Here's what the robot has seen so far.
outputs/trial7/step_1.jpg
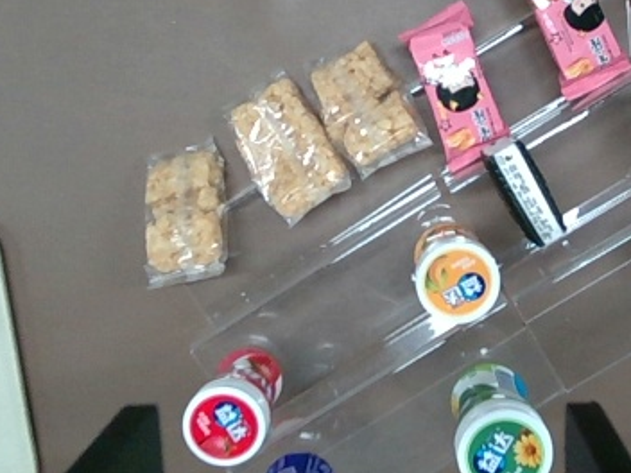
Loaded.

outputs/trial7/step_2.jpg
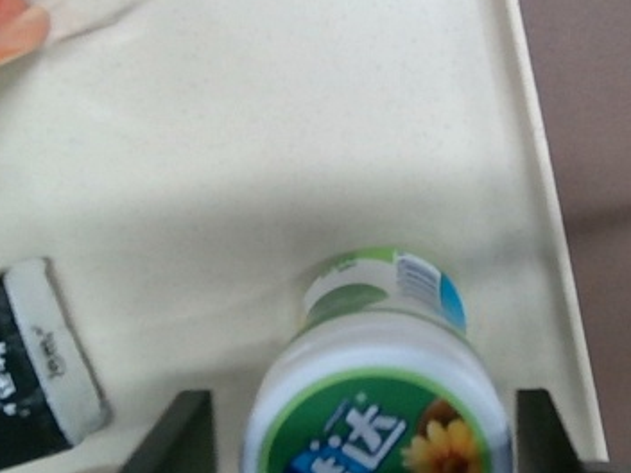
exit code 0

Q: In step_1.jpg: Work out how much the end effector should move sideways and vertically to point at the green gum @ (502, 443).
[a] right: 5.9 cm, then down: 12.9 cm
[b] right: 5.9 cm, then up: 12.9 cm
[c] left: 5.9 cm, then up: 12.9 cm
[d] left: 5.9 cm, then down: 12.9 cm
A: [a]
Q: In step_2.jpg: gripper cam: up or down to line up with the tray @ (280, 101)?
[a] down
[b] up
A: [b]
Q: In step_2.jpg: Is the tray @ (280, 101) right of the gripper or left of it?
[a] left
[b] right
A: [a]
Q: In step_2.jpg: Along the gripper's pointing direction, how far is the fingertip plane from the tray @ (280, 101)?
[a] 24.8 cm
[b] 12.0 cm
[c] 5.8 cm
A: [c]
